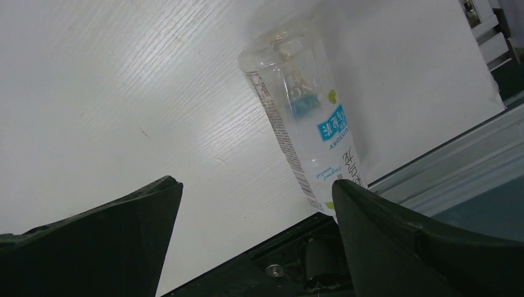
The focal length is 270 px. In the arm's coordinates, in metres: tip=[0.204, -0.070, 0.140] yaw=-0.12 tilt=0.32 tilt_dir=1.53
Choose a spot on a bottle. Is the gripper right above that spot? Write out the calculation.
Bottle: pixel (282, 61)
Spot straight below the gripper: (261, 95)
Gap right in the picture ≈ 0.015 m
Gap up in the picture ≈ 0.047 m
Picture right, in the arm's axes = (cos(yaw), sin(yaw)) = (cos(-0.12), sin(-0.12)) = (0.993, -0.120)
Picture up, in the arm's axes = (-sin(yaw), cos(yaw)) = (0.120, 0.993)
Move = gap right * picture right + gap up * picture up = 0.015 * (0.993, -0.120) + 0.047 * (0.120, 0.993) = (0.021, 0.045) m
Goal = tip + move = (0.204, -0.070) + (0.021, 0.045) = (0.225, -0.025) m
Distance to move = sqrt(0.021^2 + 0.045^2) = 0.050 m
Lined up (within 0.02 m)? 0.050 >= 0.02, so no
